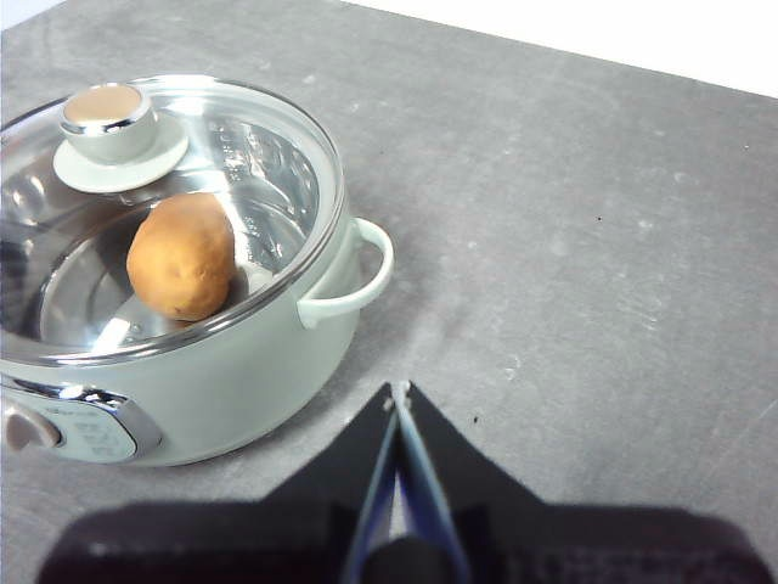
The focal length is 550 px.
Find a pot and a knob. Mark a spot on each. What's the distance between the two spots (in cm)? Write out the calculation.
Pot: pixel (112, 382), depth ≈ 26.2 cm
Knob: pixel (28, 426), depth ≈ 27.8 cm
Difference across the image ≈ 5.7 cm
Depth difference = 27.8 - 26.2 = 1.6 cm
Straight-line distance = √(difference across the image² + depth difference²) = √(5.7² + 1.6²) = 5.9 cm
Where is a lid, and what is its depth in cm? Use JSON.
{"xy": [258, 152], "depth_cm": 39.0}
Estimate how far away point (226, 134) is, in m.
0.39
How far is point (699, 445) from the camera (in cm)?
36.8
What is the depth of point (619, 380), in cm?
40.0
